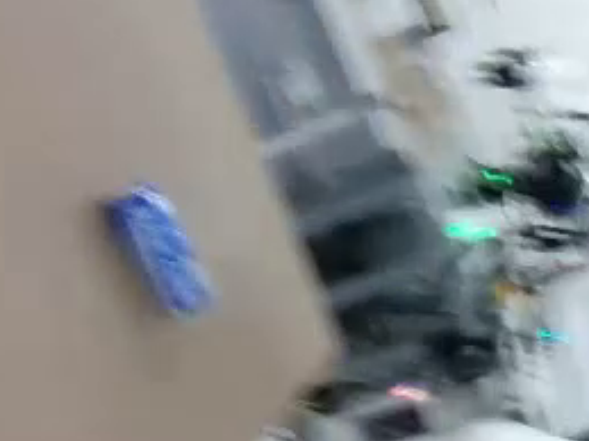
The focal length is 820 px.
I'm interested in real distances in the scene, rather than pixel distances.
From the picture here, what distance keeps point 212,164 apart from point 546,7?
3.45 m

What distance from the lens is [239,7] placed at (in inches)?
143.04

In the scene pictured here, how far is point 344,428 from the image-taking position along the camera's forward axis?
10.273 feet

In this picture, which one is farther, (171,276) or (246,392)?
(246,392)

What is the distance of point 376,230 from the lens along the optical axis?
3048mm

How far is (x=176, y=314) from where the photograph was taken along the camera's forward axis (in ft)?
2.71

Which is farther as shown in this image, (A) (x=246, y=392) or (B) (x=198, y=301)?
(A) (x=246, y=392)

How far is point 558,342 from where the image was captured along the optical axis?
2776mm

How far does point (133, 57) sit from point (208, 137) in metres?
0.15

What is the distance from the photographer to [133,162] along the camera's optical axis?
84.6 cm

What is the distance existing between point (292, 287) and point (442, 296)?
1725 millimetres

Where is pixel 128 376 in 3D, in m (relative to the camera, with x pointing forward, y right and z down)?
(0.722, -0.150, 0.138)

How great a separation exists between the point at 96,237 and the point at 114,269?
0.03m

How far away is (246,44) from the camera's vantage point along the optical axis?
11.814ft

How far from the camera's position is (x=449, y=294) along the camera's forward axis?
2.59 metres

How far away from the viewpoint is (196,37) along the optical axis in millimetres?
1087

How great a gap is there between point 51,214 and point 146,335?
151 millimetres

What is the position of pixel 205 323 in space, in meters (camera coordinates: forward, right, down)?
(0.868, -0.095, 0.109)

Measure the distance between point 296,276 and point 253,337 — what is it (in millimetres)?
184

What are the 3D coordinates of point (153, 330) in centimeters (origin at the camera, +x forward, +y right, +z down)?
(78.1, -13.6, 10.5)
